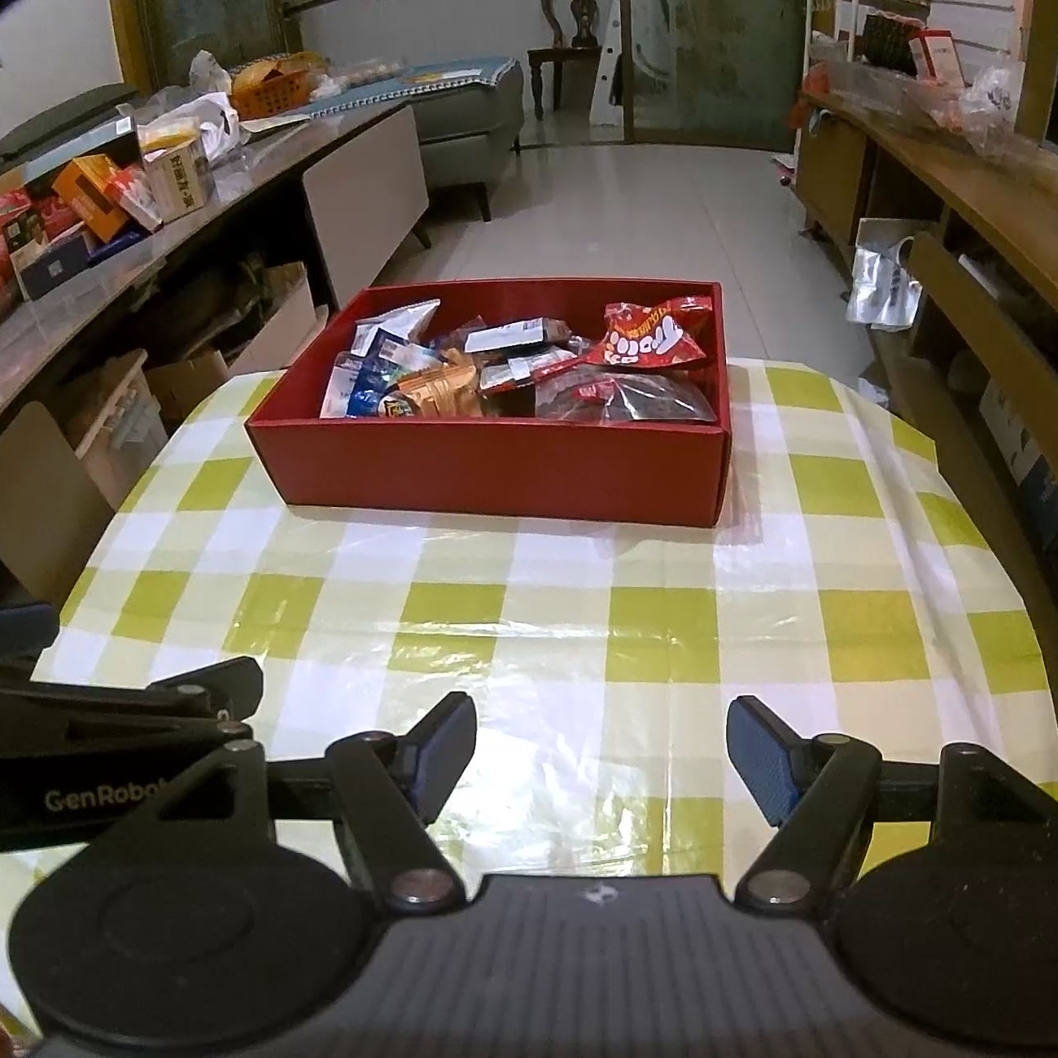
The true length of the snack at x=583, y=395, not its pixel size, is 9 cm.
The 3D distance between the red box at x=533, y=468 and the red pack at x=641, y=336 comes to 13 cm.
